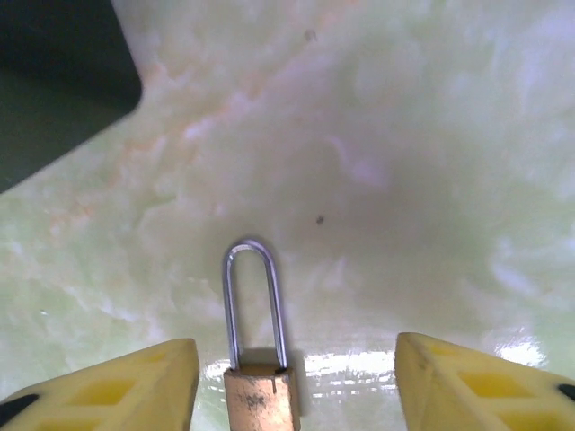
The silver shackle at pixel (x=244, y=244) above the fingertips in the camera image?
Yes
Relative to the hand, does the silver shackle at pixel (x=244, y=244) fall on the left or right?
Left
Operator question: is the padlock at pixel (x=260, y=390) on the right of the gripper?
No
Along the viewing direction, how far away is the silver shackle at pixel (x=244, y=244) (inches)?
5.9 inches
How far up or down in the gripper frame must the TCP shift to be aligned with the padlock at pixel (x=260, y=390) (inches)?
1.9 inches down
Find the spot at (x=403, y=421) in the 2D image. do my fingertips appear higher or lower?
Higher
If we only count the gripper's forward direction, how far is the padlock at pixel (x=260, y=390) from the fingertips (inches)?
1.1 inches
